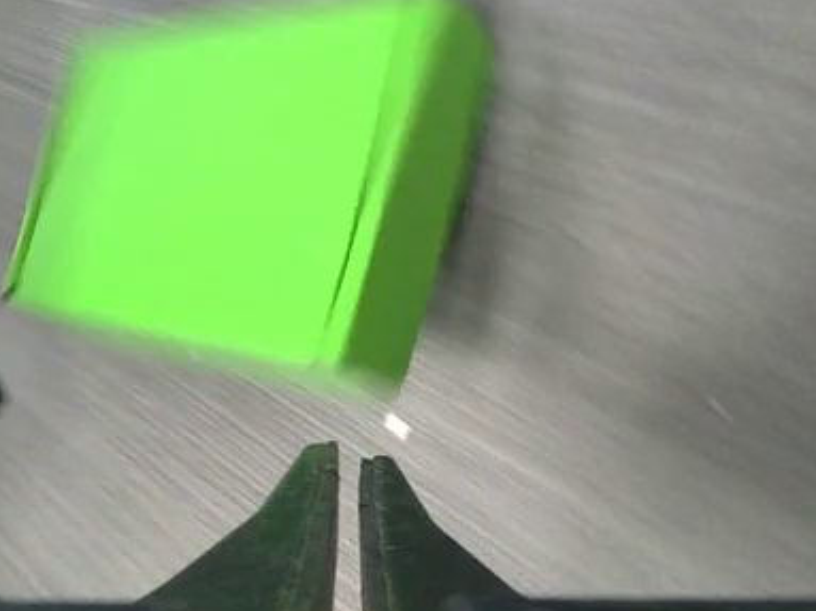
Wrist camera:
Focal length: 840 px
The green box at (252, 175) is located 0.073 m from the end effector's fingertips.
